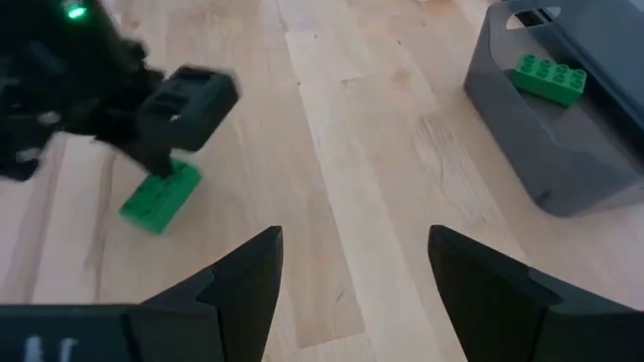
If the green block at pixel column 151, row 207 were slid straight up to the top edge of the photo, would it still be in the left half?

yes

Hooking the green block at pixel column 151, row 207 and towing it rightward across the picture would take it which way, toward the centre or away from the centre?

toward the centre

